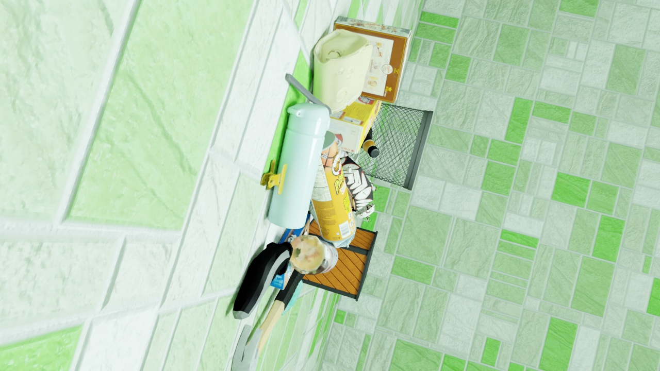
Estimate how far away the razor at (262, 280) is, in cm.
77.6
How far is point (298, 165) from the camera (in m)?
0.754
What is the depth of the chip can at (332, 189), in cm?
90.5
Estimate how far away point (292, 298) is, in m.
1.123
